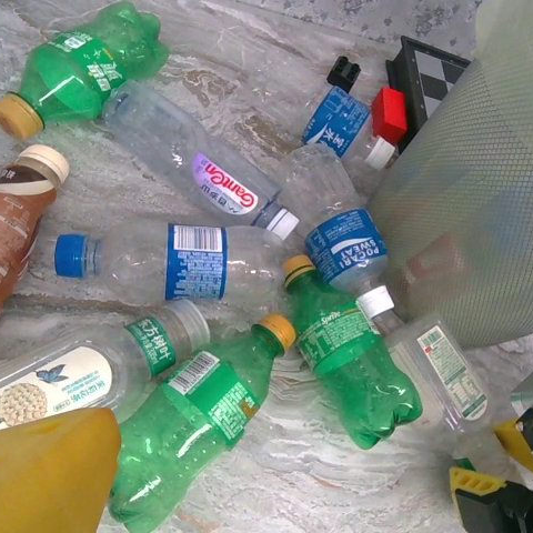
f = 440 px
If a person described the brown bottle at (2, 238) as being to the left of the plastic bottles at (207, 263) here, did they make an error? no
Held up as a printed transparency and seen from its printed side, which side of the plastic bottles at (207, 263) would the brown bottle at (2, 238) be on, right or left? left
